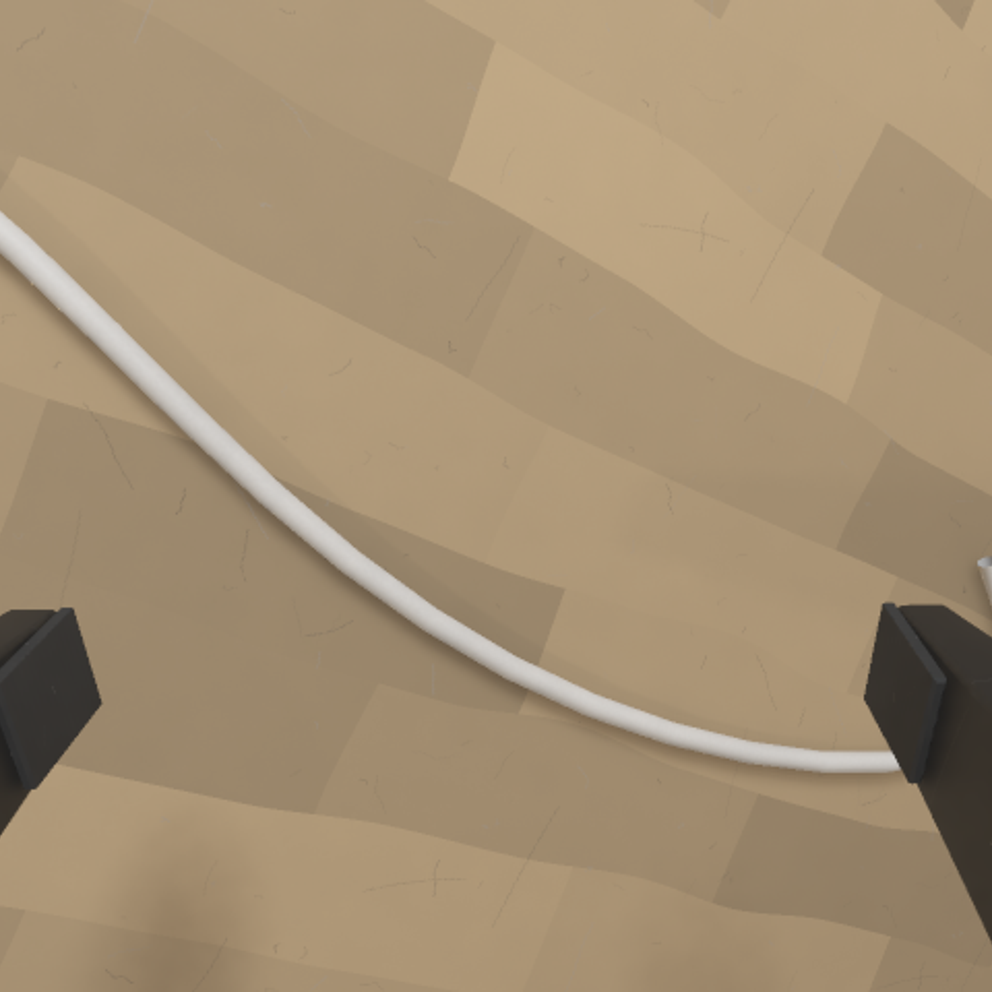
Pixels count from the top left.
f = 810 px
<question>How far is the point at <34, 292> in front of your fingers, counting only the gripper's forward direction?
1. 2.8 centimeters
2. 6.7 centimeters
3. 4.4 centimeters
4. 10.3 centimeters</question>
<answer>2</answer>
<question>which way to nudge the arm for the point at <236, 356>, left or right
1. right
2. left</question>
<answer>2</answer>
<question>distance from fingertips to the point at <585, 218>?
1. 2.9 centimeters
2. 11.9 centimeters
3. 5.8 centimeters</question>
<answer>2</answer>
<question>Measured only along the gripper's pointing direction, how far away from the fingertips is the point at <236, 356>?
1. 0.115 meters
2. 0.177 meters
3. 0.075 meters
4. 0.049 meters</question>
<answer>3</answer>
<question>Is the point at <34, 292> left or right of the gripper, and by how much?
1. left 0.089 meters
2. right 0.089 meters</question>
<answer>1</answer>
